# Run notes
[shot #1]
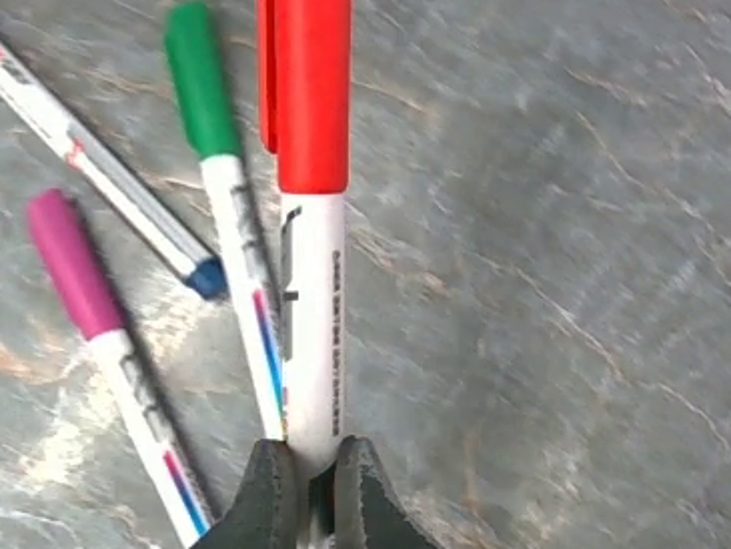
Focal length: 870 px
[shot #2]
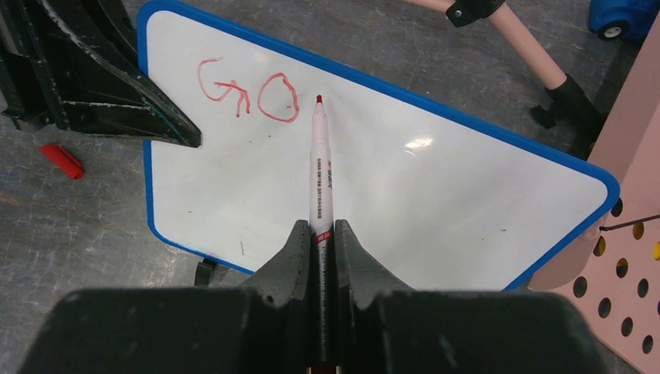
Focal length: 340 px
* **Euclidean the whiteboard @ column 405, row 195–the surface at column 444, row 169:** 3.1 cm
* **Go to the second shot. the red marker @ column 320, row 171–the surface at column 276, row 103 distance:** 7.4 cm
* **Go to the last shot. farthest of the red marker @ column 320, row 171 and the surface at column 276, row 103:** The surface at column 276, row 103
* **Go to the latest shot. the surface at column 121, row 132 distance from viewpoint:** 22.3 cm
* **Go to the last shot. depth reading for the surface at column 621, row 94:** 31.0 cm
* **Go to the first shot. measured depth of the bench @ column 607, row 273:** 22.3 cm
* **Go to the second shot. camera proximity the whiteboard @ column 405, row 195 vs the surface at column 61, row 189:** The whiteboard @ column 405, row 195
